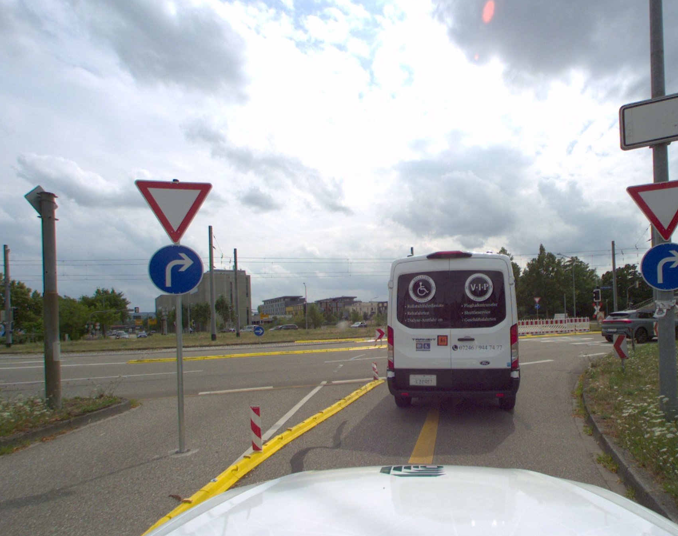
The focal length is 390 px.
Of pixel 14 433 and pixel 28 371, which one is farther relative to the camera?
pixel 28 371

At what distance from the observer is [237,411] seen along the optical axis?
6.73 metres

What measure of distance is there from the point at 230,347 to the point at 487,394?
64.8ft

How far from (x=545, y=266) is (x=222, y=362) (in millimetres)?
52987

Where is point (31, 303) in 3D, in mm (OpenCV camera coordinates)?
(-43703, 5708, 65197)

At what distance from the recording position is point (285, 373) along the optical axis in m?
11.2

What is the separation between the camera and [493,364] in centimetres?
499

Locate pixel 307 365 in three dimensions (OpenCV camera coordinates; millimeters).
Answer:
(-945, 3219, 12973)

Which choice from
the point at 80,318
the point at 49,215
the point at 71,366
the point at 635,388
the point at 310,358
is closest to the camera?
the point at 635,388

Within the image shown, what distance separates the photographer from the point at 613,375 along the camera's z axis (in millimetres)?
6869

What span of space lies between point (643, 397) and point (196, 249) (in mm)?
6779

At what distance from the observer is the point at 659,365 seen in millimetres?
7916

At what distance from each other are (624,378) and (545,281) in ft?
172

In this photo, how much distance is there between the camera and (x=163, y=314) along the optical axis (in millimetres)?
67928

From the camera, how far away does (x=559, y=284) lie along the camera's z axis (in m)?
55.3

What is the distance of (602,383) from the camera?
613 centimetres

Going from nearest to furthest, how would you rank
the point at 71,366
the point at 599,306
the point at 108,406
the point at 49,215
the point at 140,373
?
the point at 108,406 < the point at 49,215 < the point at 140,373 < the point at 71,366 < the point at 599,306

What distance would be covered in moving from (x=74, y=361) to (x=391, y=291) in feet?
61.1

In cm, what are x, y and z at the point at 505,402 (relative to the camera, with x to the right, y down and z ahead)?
(240, 189, 506)

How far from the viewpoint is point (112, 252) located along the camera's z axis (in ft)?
16.2

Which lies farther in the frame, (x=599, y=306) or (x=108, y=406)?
(x=599, y=306)

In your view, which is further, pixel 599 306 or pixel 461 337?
pixel 599 306

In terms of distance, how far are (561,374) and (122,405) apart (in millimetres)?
9292
